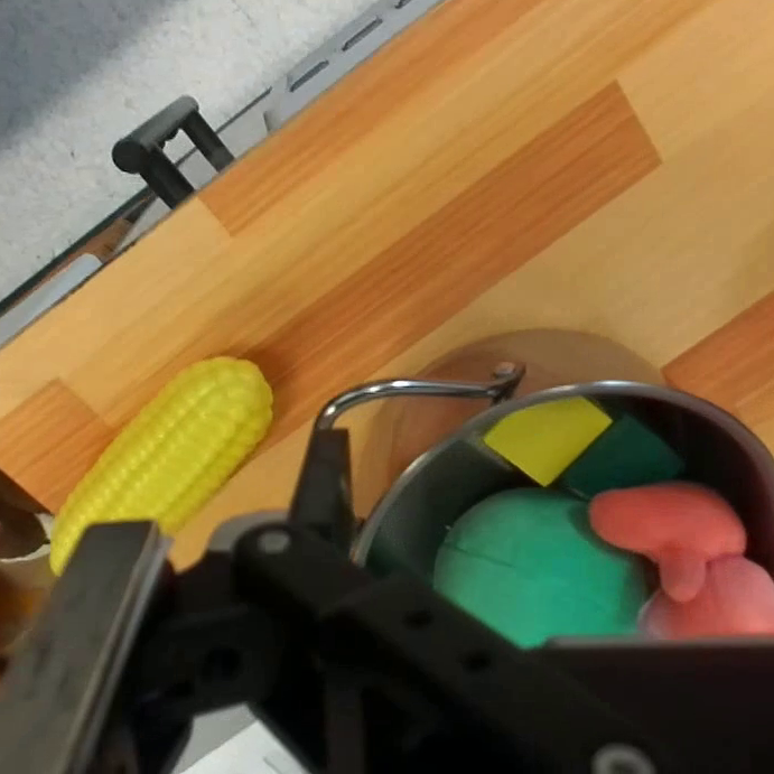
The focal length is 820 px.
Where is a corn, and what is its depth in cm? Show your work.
Location: (198, 428)
Edges: (118, 434), (198, 509)
Size in pixels = √((198 - 118)² + (509 - 434)²) = 110 px
Actual size ≈ 3.3 cm
Distance from the camera = focal length · actual size / size in pixels = 820 · 3.3 / 110 = 24.6 cm
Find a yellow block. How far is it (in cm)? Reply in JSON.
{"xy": [541, 436], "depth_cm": 26.0}
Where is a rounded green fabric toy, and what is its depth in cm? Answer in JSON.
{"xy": [531, 574], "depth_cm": 24.8}
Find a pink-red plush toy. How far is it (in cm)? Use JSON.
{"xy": [671, 520], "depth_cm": 24.6}
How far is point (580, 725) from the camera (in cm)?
7.3
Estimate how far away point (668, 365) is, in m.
0.288
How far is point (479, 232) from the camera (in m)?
0.259
